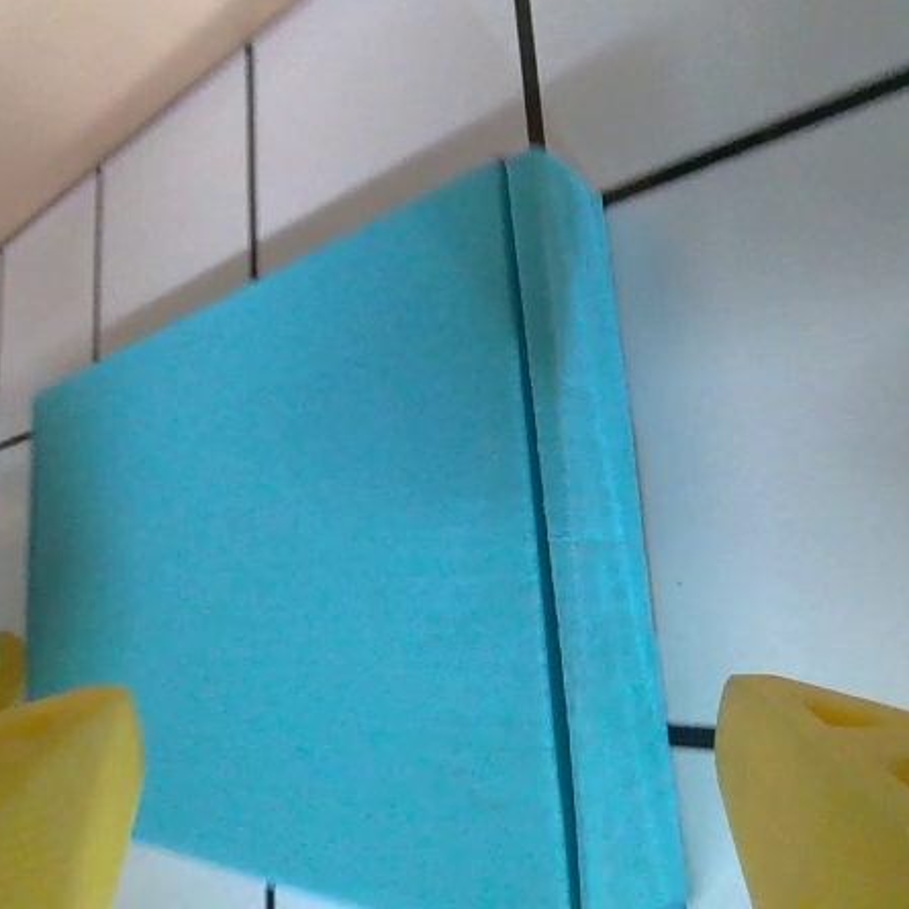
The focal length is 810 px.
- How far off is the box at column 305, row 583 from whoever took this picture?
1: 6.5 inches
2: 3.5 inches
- 1: 6.5 inches
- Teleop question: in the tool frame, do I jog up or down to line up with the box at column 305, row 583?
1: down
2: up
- 1: down
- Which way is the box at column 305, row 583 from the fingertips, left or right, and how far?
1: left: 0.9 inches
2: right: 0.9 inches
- 1: left: 0.9 inches
